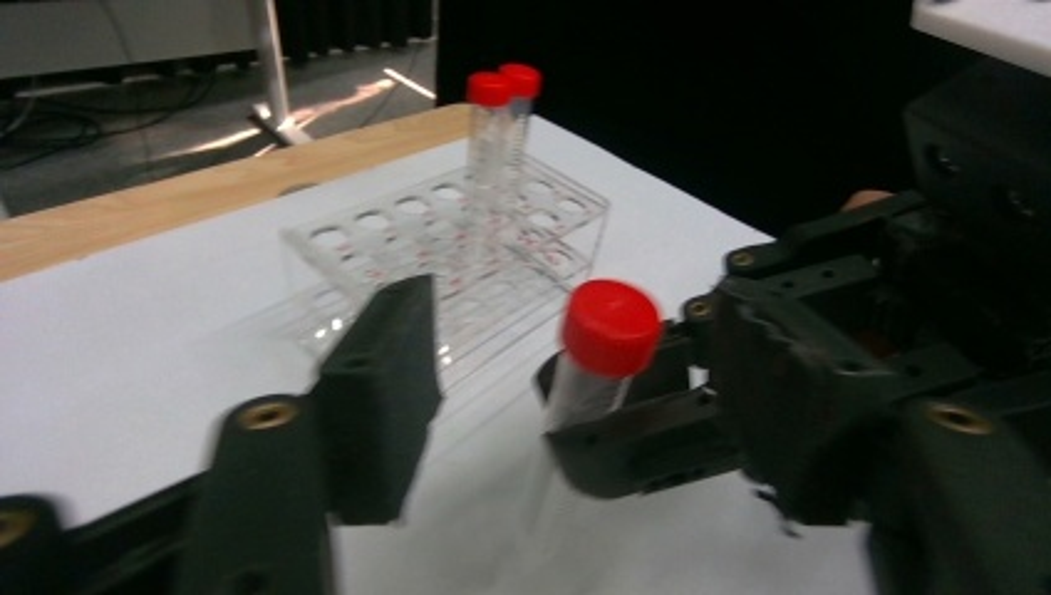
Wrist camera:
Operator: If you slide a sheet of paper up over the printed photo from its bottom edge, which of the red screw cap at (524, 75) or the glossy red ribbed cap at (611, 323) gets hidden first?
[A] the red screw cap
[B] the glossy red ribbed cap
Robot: B
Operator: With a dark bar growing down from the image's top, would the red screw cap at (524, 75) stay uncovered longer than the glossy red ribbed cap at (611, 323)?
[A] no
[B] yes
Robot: A
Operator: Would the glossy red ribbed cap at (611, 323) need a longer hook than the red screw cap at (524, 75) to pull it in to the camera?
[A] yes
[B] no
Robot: B
